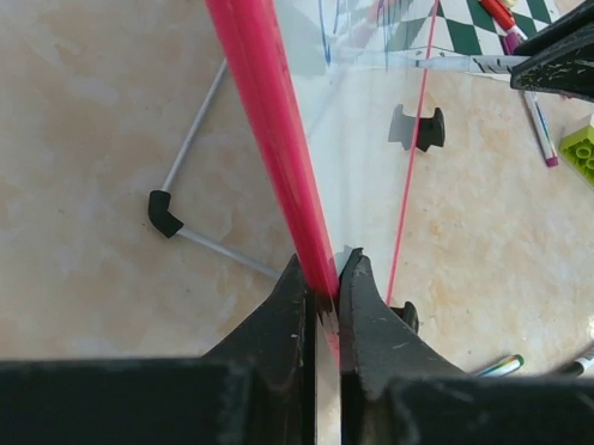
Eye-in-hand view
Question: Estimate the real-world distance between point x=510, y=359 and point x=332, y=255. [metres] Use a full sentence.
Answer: The distance separating point x=510, y=359 and point x=332, y=255 is roughly 0.302 metres.

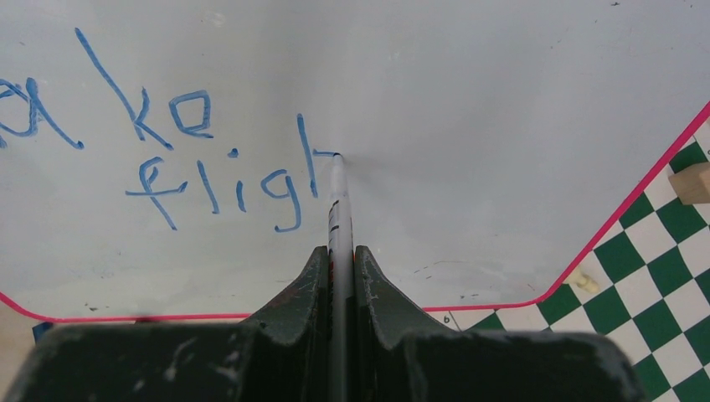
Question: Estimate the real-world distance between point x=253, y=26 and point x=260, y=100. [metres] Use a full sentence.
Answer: The distance separating point x=253, y=26 and point x=260, y=100 is roughly 0.032 metres.

